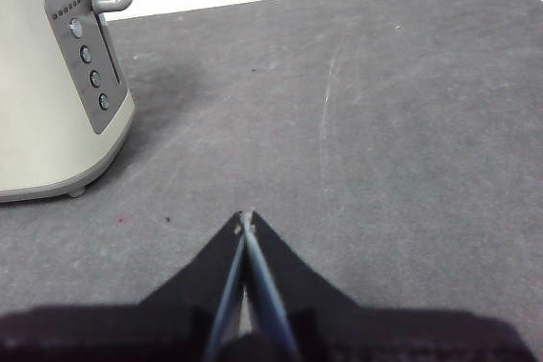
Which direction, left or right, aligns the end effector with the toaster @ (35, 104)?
Left.
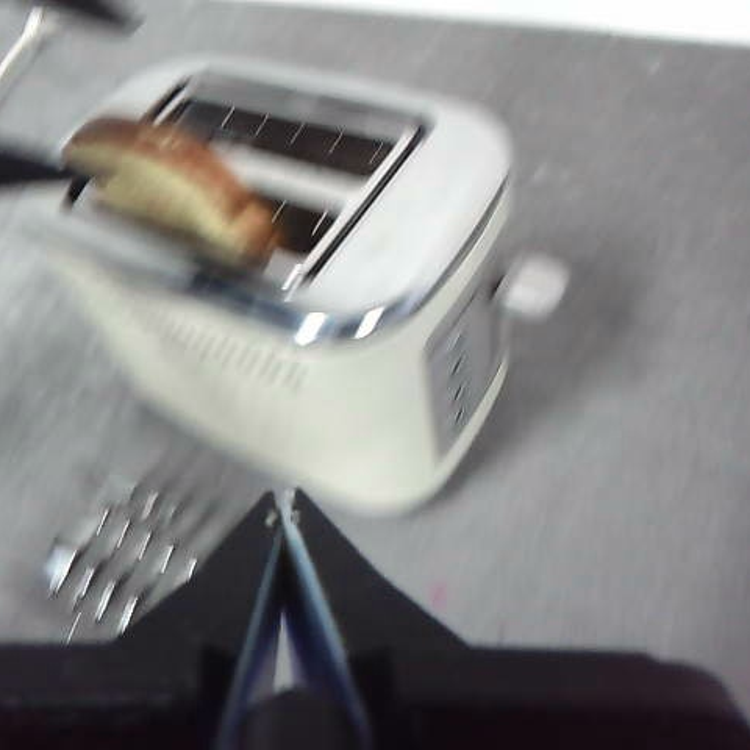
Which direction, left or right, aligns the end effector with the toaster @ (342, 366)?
Right.
